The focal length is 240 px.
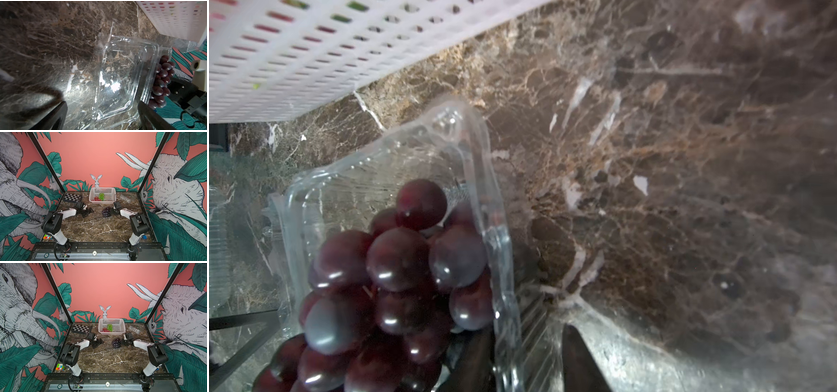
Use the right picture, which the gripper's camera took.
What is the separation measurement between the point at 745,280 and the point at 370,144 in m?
0.233

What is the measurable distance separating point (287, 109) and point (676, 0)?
10.27 inches

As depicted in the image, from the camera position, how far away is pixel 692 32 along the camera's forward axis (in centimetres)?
9.8

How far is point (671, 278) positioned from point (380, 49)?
173mm

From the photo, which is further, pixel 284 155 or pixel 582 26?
pixel 284 155

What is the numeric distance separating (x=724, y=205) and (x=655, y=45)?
68mm

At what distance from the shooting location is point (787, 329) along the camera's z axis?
8.7 centimetres

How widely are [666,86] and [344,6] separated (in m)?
0.128

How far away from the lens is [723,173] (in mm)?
94

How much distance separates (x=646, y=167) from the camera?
106 mm

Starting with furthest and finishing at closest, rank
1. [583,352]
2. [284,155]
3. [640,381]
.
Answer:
1. [284,155]
2. [640,381]
3. [583,352]

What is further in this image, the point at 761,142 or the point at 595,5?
the point at 595,5

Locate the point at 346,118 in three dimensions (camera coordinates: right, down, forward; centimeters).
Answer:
(-14.4, -5.9, 19.7)

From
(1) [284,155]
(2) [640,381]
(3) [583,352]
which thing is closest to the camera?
(3) [583,352]

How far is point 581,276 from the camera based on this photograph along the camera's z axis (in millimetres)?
119

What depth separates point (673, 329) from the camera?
0.335ft

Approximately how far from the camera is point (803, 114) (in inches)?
3.33

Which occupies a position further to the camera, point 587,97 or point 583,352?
point 587,97

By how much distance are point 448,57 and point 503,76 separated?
43 mm

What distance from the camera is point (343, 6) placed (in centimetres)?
8.8

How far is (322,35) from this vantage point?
10.2 centimetres

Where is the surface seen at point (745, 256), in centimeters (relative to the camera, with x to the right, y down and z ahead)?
(8.6, 2.2, 9.2)

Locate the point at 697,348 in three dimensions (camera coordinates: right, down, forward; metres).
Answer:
(0.073, 0.059, 0.099)
